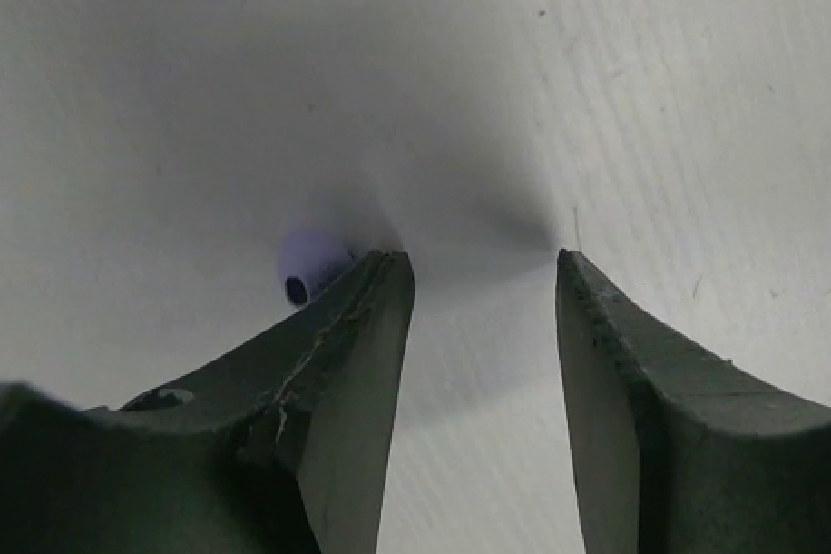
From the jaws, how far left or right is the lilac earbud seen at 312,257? 3.4 centimetres left
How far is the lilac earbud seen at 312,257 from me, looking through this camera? 14.6 centimetres
